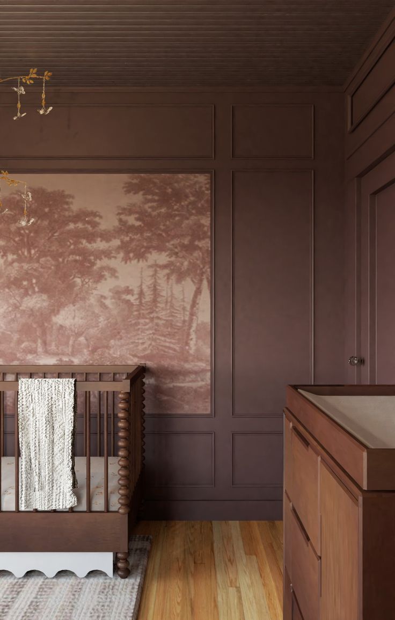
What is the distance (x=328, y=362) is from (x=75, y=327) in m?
1.56

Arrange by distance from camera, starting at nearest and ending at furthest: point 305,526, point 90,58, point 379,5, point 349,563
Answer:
point 349,563 → point 305,526 → point 379,5 → point 90,58

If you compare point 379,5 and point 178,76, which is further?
point 178,76

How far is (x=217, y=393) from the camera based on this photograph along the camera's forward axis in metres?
2.89

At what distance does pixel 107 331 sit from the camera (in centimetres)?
289

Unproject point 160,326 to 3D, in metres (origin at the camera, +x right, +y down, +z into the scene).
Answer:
(-0.23, 0.10, 2.89)

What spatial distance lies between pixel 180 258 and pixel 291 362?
931 mm

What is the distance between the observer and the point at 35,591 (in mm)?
2045

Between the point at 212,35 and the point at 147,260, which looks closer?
the point at 212,35

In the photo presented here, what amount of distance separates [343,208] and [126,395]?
1761 millimetres

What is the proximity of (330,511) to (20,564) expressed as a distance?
1723mm

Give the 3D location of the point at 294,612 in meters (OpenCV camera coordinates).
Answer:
(0.30, 0.94, 1.46)

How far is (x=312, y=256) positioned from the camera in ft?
9.46

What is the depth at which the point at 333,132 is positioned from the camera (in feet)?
9.45

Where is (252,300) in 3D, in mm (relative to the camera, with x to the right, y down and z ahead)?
(338, -56, 2891)

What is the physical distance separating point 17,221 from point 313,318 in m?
1.91

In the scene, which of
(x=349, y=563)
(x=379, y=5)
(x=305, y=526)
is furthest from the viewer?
(x=379, y=5)

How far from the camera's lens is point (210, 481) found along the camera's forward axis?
2.89 meters

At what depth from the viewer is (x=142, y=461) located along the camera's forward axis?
2.74 metres

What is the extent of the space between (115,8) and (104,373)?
192 centimetres

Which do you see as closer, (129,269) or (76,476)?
(76,476)

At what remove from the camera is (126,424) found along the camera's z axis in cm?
209

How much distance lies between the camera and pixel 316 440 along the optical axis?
3.85ft
